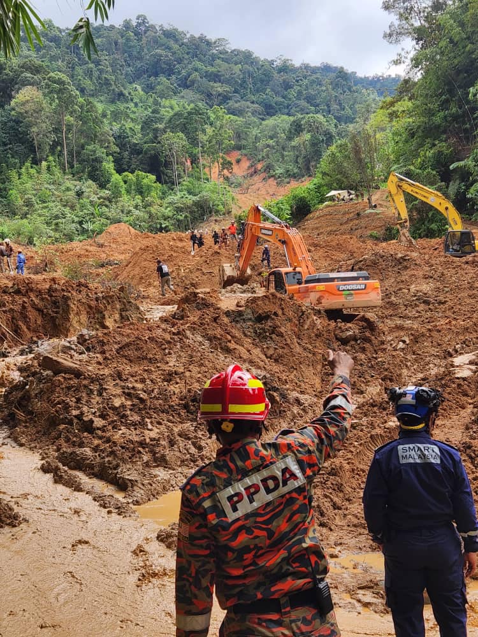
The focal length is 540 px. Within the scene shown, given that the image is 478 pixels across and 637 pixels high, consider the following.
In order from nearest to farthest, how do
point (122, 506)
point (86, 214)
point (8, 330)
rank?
point (122, 506) < point (8, 330) < point (86, 214)

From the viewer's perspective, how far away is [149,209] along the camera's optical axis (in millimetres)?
44250

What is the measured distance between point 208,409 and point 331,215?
32610mm

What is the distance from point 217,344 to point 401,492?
7.26 m

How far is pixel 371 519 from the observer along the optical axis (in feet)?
8.95

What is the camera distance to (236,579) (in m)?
1.86

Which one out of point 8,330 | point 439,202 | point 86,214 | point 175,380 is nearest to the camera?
point 175,380

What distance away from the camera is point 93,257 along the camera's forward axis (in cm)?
2833

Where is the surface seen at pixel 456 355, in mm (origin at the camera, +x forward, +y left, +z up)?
(9844, -3989, -672)

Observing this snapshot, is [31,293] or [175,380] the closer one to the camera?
[175,380]

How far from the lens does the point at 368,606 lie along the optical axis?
363 cm

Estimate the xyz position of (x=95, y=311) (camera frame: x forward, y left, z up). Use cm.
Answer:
(1270, 338, 17)

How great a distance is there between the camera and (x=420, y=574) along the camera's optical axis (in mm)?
2633

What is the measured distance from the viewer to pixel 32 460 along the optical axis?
6.63 meters

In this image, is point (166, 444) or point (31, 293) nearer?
point (166, 444)

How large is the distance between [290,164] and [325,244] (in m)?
47.6

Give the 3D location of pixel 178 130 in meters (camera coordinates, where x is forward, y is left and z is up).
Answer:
(60.53, 6.79, 21.15)

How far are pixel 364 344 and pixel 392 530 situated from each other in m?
8.13

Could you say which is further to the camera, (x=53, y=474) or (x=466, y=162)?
(x=466, y=162)

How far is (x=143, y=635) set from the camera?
3.38 metres

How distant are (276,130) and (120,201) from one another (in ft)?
138

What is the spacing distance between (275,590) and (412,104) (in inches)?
1184

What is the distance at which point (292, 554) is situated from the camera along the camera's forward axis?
1893 millimetres
